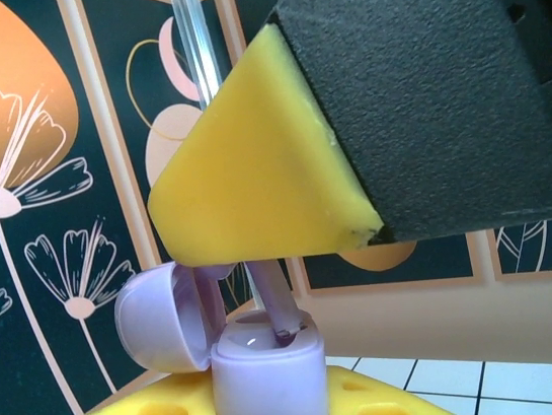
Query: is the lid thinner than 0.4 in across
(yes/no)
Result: no
